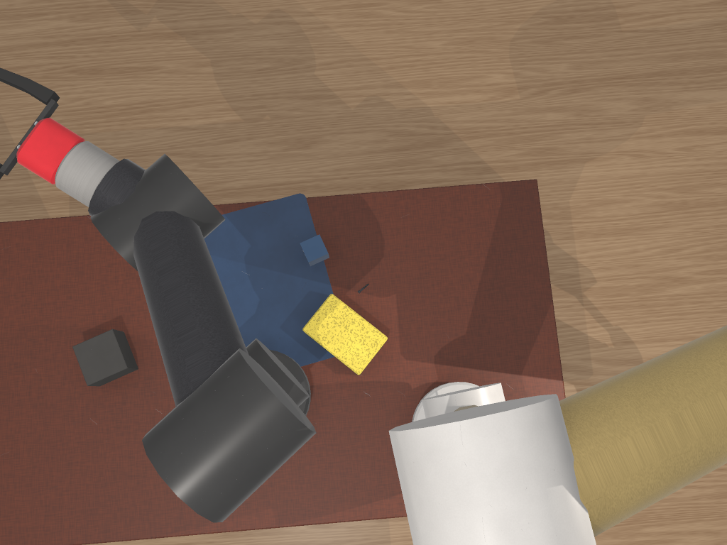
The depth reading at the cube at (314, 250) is 106cm.
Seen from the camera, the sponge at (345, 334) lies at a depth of 104cm.
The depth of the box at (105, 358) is 101cm.
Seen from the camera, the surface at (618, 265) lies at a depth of 173cm.
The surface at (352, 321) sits 104cm from the camera.
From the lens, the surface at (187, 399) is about 61cm away.
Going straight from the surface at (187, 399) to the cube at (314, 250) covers 48cm.
